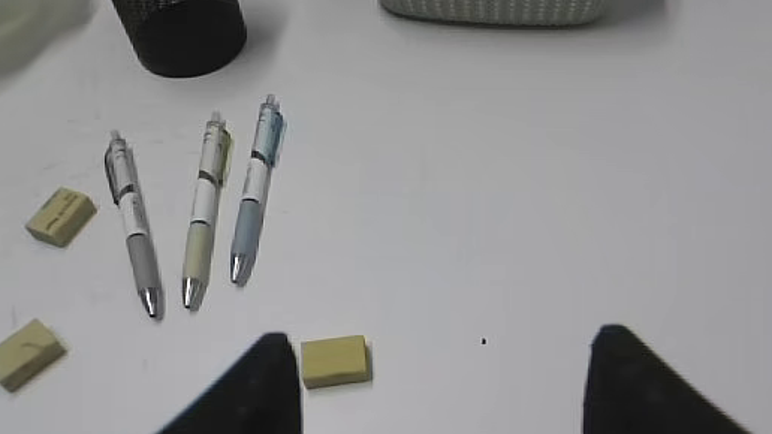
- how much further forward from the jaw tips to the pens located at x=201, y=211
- Close to 29.6 cm.
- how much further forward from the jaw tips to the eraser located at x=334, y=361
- It's 20.4 cm.
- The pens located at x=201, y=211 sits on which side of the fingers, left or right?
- Easy: left.
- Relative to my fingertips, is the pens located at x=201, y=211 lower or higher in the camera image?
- In the camera image, the pens located at x=201, y=211 appears higher than the fingertips.
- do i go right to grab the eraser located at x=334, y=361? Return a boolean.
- false
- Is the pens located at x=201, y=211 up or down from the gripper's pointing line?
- In the gripper's frame, pointing straight at the pens located at x=201, y=211 requires the gripper to move down.
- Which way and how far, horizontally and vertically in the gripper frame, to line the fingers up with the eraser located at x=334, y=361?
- It's 5.2 cm left and 13.2 cm down in the gripper's frame.
